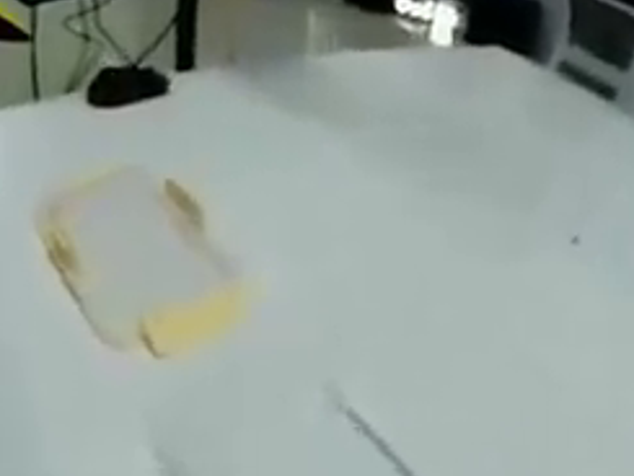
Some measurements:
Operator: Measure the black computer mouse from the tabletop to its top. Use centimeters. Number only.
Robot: 2.5
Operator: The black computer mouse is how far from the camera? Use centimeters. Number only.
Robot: 60.4
